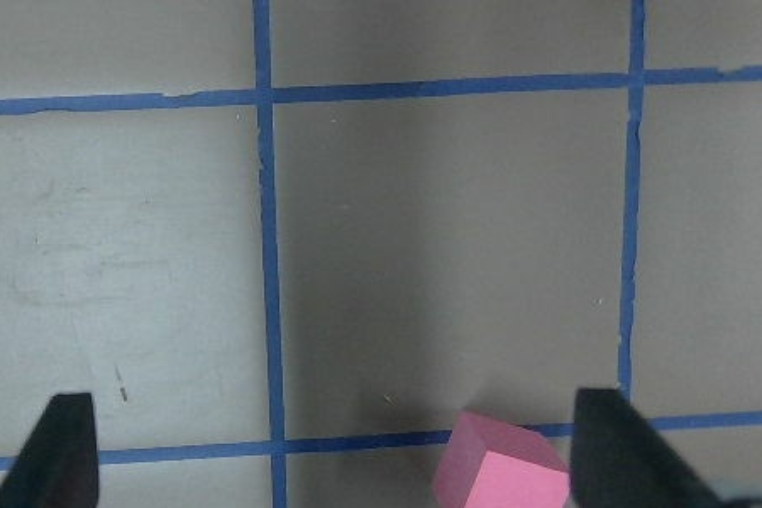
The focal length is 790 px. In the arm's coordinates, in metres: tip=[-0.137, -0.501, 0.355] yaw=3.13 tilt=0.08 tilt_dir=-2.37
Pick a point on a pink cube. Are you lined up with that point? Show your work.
Pink cube: at (502, 478)
Going straight down, the gripper lands at: (274, 192)
Error right in the image ≈ 0.137 m
Error up in the image ≈ -0.177 m
Image right, in the arm's axes = (cos(yaw), sin(yaw)) = (cos(3.13), sin(3.13)) = (-1.000, 0.012)
Image up, in the arm's axes = (-sin(yaw), cos(yaw)) = (-0.012, -1.000)
Move = error right × image right + error up × image up = 0.137 × (-1.000, 0.012) + (-0.177) × (-0.012, -1.000) = (-0.135, 0.179) m
Target = tip + move = (-0.137, -0.501) + (-0.135, 0.179) = (-0.272, -0.322) m
Length of the move = √((-0.135)² + 0.179²) = 0.224 m
Lined up (within 0.02 m)? 0.224 ≥ 0.02, so no
